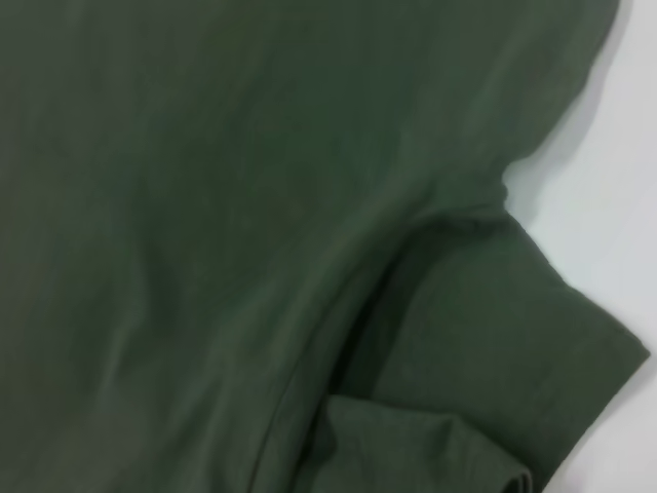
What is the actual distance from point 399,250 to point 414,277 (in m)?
0.01

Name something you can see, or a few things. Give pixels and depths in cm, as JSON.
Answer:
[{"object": "sleeve", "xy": [493, 319], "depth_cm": 23.0}]

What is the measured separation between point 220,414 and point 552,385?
11.8cm

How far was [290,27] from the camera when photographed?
0.30m

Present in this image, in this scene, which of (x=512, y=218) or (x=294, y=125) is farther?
(x=294, y=125)

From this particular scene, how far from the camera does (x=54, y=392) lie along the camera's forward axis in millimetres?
244

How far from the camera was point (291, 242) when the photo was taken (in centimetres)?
25.4

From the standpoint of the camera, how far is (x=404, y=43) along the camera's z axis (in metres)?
0.29

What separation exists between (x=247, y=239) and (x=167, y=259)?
35 millimetres

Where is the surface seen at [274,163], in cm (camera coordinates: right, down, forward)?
(-2.6, -3.7, 27.1)

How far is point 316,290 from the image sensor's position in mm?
222

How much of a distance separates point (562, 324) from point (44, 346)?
0.20 metres

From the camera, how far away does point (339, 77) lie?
28.4cm

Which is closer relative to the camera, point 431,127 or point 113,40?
point 431,127

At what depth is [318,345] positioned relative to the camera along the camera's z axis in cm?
21.6

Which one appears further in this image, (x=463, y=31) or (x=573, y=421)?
(x=463, y=31)

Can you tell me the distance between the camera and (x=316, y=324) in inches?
8.52

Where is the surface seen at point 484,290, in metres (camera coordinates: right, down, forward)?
(0.056, 0.016, 0.235)
